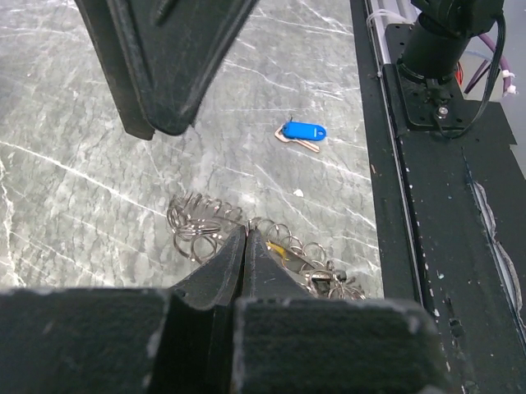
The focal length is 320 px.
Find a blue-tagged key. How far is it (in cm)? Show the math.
Location: (297, 130)
Edges: (282, 129), (325, 133)
Span in pixels = sqrt((325 - 282)^2 + (133 - 129)^2) = 43 px
Actual span: about 4.7 cm
Depth = focal length * actual span / span in pixels = 320 * 4.7 / 43 = 35.0 cm
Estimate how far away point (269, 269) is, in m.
0.10
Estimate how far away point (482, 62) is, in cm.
42.0
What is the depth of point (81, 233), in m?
0.30
